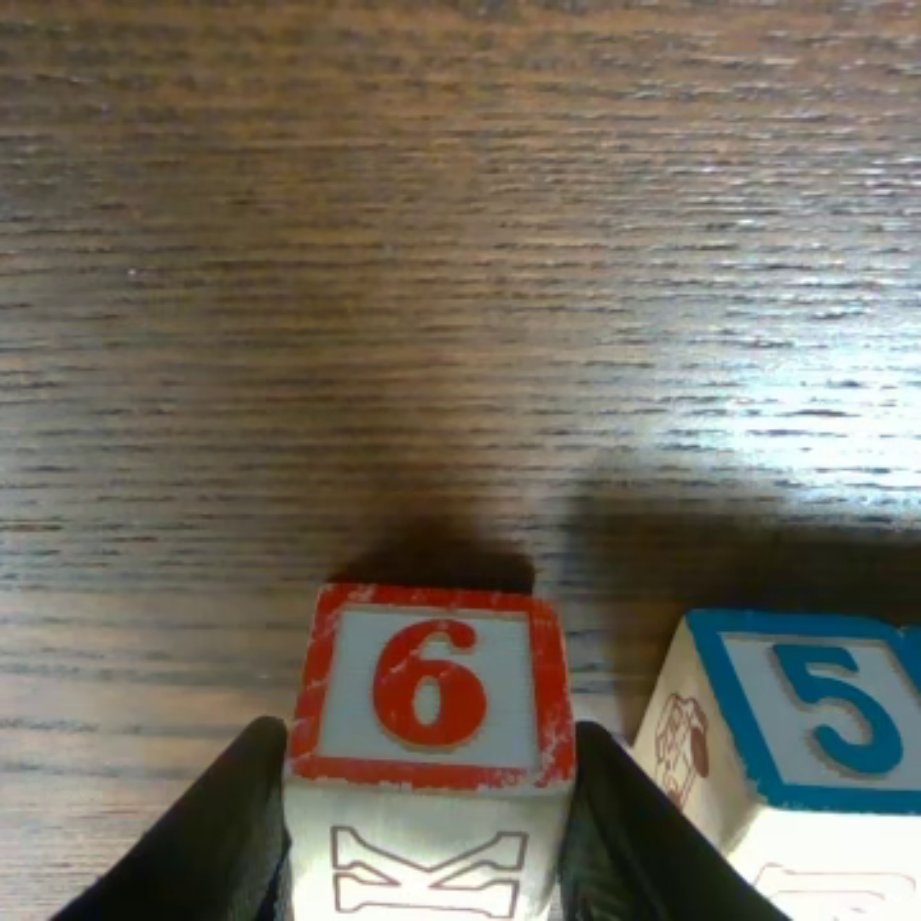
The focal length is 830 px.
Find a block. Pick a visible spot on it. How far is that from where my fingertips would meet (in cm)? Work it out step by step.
Where the fingertips would meet: at (420, 762), depth ≈ 9.5 cm
Block: at (433, 755), depth ≈ 8.0 cm
Forward = object depth − fingertip depth = 8.0 − 9.5 = -1.5 cm
Right of the fingertips ≈ 0.1 cm
Down from the fingertips ≈ -0.6 cm
Straight-line distance = √(forward² + right² + down²) = √((-1.5)² + 0.1² + (-0.6)²) = 1.6 cm
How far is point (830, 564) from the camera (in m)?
0.106
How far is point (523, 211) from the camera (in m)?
0.080
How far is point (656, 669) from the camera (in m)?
0.116
